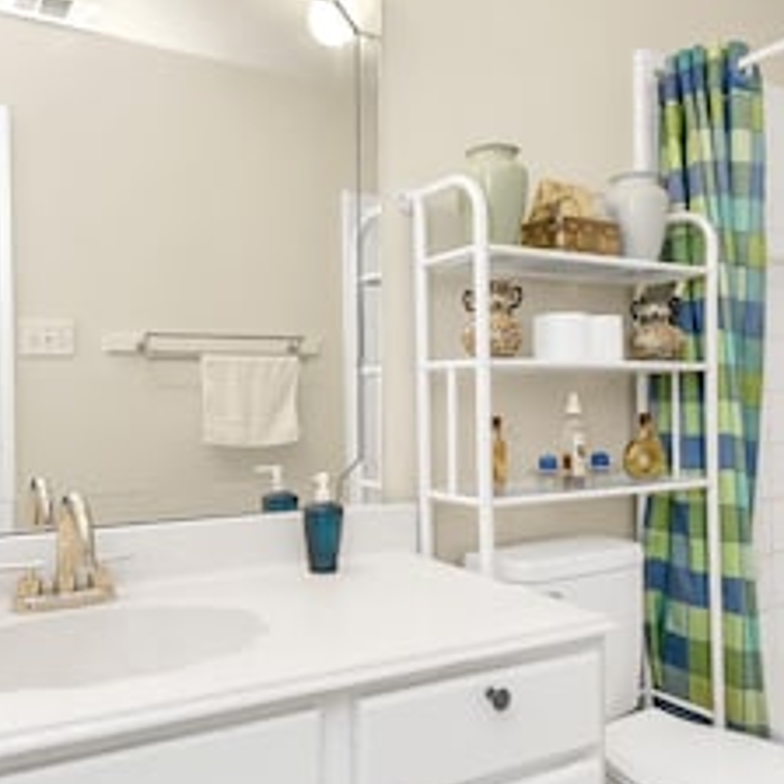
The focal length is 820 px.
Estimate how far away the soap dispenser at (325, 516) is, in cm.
146.4
